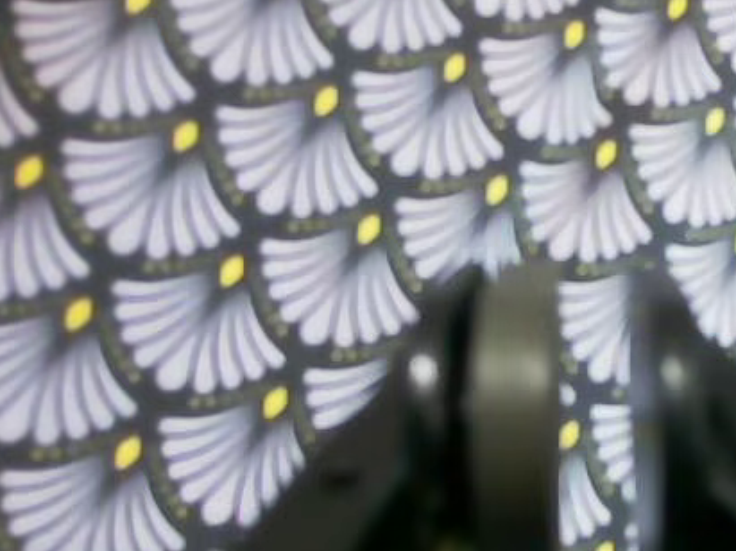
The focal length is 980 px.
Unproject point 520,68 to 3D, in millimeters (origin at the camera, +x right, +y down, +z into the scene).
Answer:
(33, -44, 216)

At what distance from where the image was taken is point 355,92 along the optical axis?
211 mm

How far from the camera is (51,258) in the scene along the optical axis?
199mm

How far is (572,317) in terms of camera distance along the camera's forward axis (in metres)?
0.21

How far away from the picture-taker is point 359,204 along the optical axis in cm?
20.8

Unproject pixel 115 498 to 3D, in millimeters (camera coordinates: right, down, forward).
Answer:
(-46, 42, 195)

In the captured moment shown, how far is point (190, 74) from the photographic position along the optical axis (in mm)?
208

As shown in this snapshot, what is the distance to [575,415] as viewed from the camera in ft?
0.68

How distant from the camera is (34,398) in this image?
0.640 ft

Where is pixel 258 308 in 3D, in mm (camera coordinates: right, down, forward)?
(-20, 7, 204)

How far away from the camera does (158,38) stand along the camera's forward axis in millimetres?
208

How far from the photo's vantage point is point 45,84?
0.670ft
